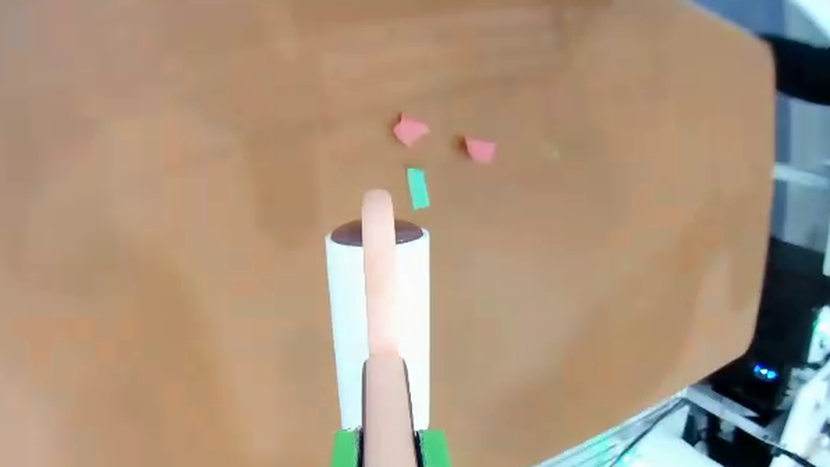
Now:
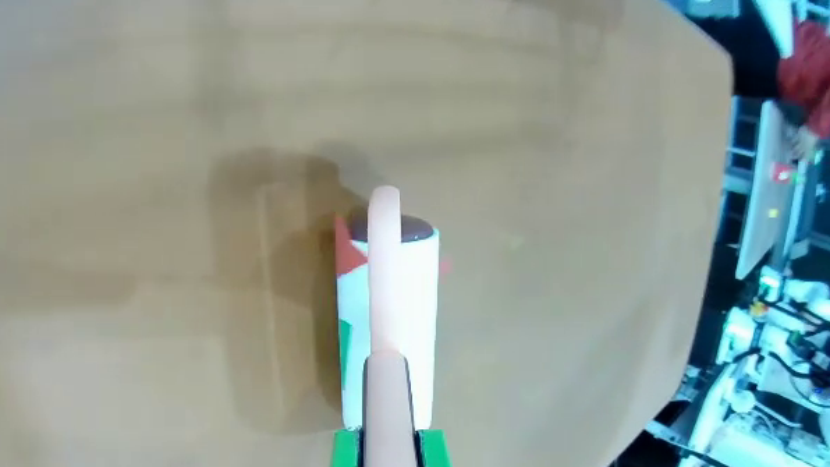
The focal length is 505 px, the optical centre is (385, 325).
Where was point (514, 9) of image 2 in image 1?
[542, 11]
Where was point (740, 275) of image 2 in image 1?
[826, 270]
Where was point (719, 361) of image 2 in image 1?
[810, 360]
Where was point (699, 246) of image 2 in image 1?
[751, 209]
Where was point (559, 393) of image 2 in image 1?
[609, 291]
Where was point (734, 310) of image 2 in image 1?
[825, 308]
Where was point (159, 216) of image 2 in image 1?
[346, 107]
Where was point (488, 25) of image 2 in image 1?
[524, 22]
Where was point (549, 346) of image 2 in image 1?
[594, 244]
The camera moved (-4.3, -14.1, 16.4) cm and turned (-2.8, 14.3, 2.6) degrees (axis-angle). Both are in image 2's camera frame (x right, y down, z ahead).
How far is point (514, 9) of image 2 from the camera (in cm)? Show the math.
In image 1: (542, 11)
Lens distortion: too large to triangulate
Estimated depth ~ 25.3 cm
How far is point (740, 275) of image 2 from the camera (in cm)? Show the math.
In image 1: (826, 270)
Lens distortion: too large to triangulate
Estimated depth ~ 134.9 cm
